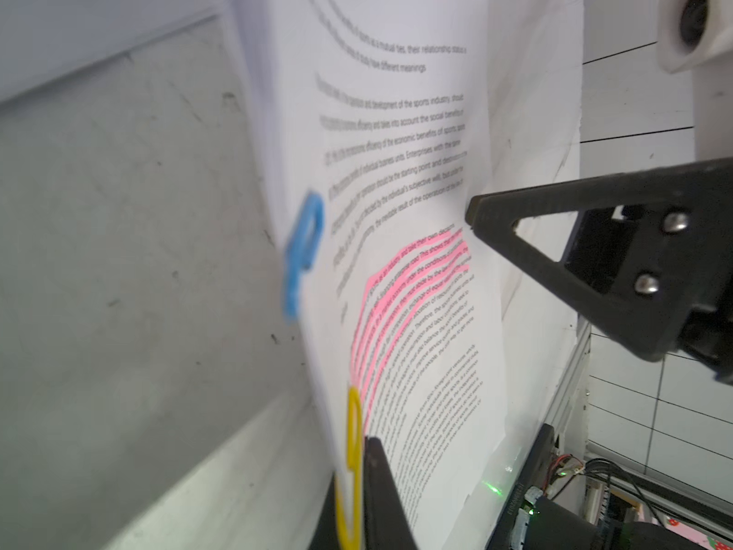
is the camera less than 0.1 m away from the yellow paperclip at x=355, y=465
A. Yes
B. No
A
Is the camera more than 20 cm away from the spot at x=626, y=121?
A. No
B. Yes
B
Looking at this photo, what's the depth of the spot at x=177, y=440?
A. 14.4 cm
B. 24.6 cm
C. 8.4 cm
C
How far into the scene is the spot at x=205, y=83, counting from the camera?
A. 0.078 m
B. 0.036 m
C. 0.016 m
A
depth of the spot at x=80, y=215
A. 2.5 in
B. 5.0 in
A
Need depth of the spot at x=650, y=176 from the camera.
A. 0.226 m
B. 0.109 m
B
